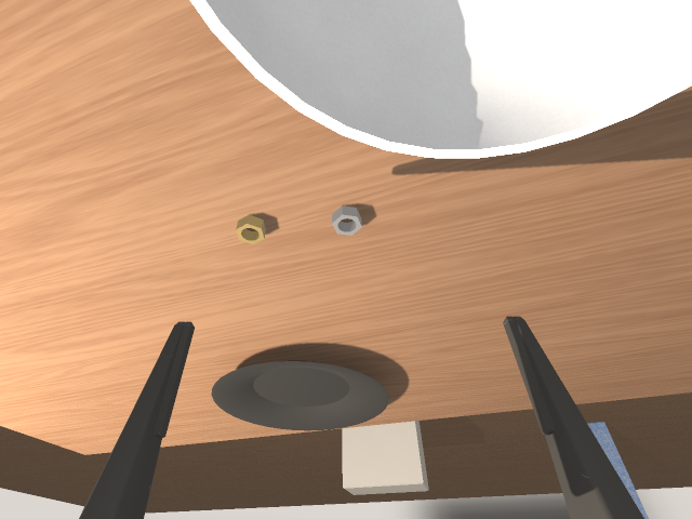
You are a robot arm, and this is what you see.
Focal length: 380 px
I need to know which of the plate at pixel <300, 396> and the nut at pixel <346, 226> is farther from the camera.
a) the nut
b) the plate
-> b) the plate
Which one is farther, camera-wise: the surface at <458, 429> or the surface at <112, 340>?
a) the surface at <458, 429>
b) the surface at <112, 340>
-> a) the surface at <458, 429>
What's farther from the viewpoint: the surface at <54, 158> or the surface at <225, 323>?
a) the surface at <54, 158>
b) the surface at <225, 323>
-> b) the surface at <225, 323>
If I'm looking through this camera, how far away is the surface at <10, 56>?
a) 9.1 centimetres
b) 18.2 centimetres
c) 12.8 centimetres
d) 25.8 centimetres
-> c) 12.8 centimetres
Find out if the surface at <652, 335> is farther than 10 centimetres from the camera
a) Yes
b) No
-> a) Yes
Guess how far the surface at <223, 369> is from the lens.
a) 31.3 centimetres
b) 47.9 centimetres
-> a) 31.3 centimetres
